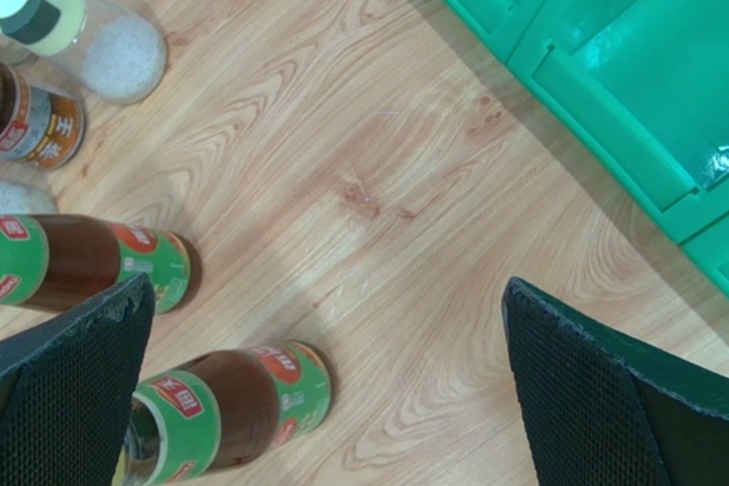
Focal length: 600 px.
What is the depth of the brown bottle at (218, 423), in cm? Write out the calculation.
Real size ≈ 4.5 cm
Edge pixels: (200, 357), (230, 465)
Apparent size = √((230 − 200)² + (465 − 357)²) = 112 px
Distance = focal length × real size ÷ apparent size = 600 × 4.5 ÷ 112 = 24.1 cm
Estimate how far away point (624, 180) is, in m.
0.280
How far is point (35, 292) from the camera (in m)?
0.272
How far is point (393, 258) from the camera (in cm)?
34.6
